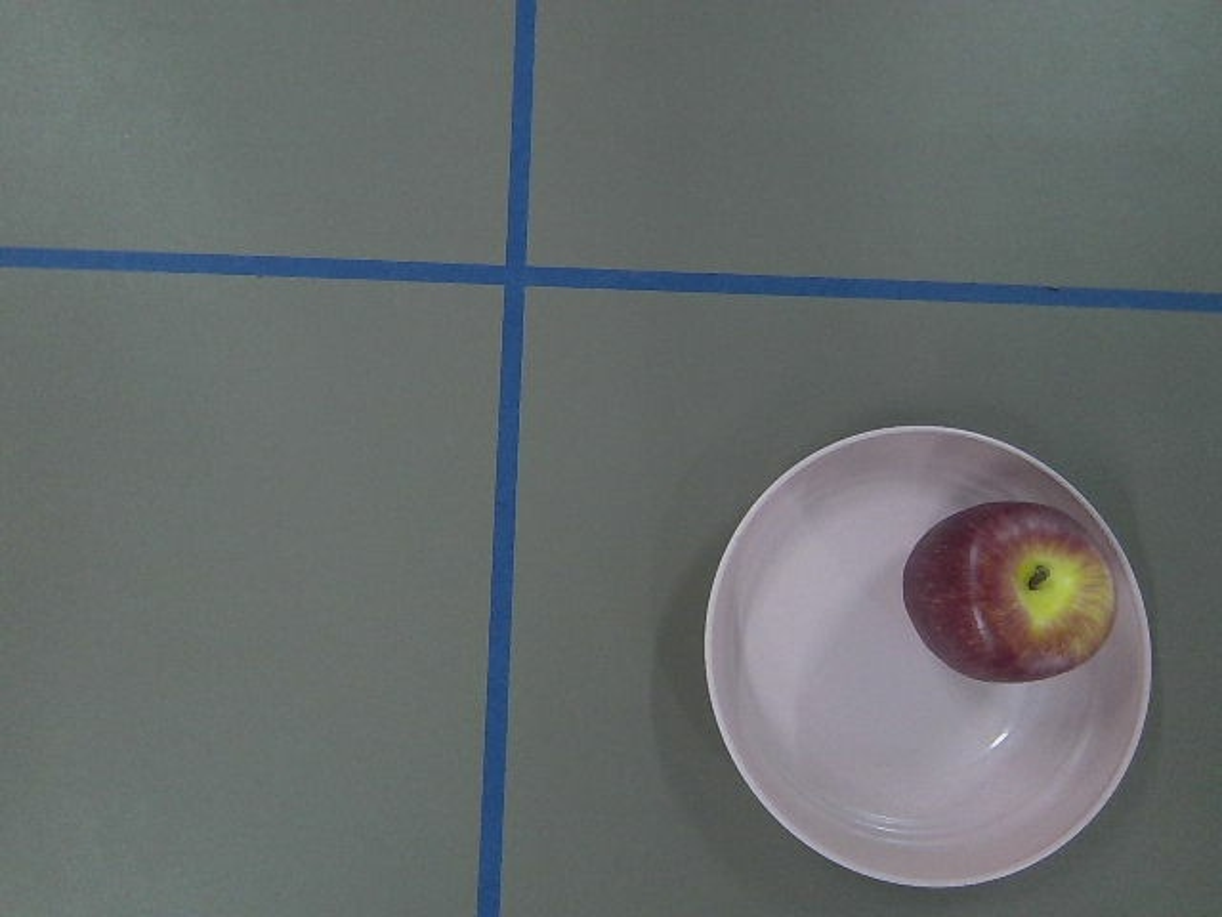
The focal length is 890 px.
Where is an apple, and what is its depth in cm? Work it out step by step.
Location: (1007, 581)
Opposite edges: (1009, 501), (1009, 681)
Size in the image = 681 − 501 = 180 px
True size ≈ 7.3 cm
Distance = focal length × true size ÷ size in the image = 890 × 7.3 ÷ 180 = 36.1 cm
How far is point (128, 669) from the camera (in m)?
0.408
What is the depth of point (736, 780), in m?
0.411
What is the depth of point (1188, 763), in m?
0.417
